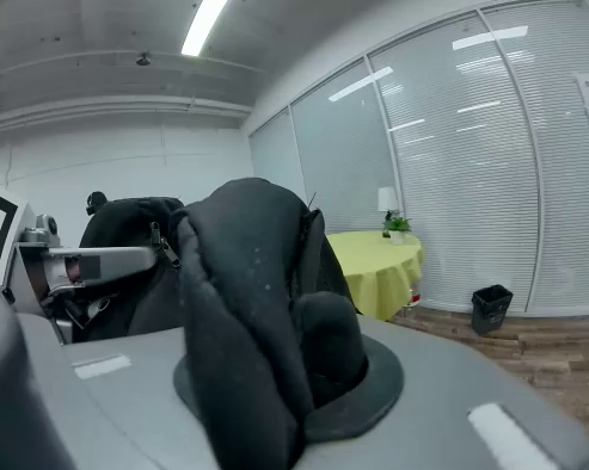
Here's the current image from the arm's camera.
The actual distance between pixel (152, 116) and pixel (422, 223) is close to 3.78 meters.
The actual distance between pixel (222, 143) and pixel (375, 272) is close to 3.02 meters.
The actual distance between pixel (220, 85) and pixel (368, 234) is close to 3.23 meters.
In this photo, of pixel (220, 85) and pixel (375, 272), the more distant one is pixel (220, 85).
Looking through the camera, pixel (268, 158) is about 2.54 meters away.
Of pixel (368, 234) and pixel (152, 116), the shallower in depth is pixel (368, 234).
The scene depth at pixel (422, 223) is 1.31 meters.
